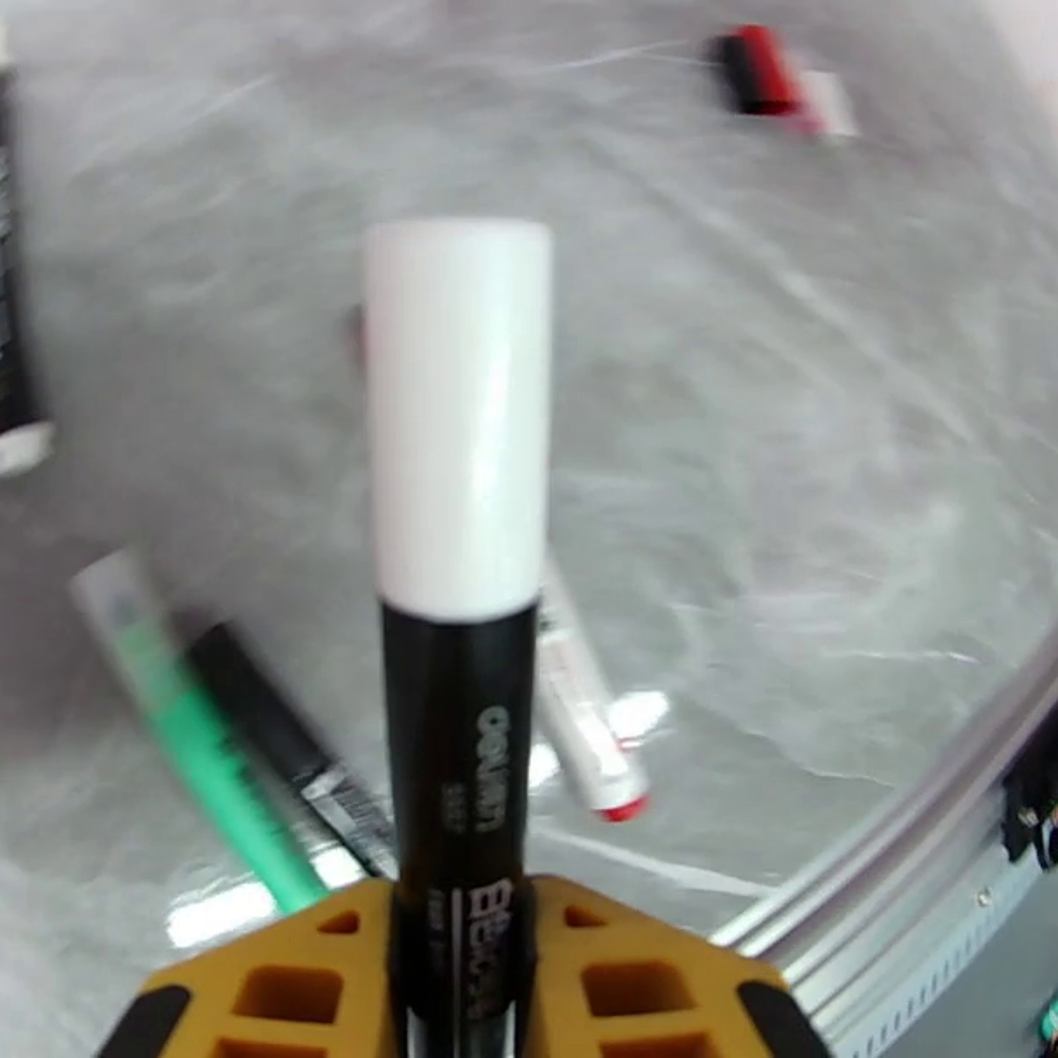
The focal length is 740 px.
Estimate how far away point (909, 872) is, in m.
0.26
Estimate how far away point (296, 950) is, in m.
0.07
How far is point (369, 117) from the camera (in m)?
0.18
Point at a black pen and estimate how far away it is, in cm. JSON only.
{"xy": [268, 724], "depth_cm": 15.8}
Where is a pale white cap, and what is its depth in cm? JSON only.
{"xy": [456, 291], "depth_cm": 5.0}
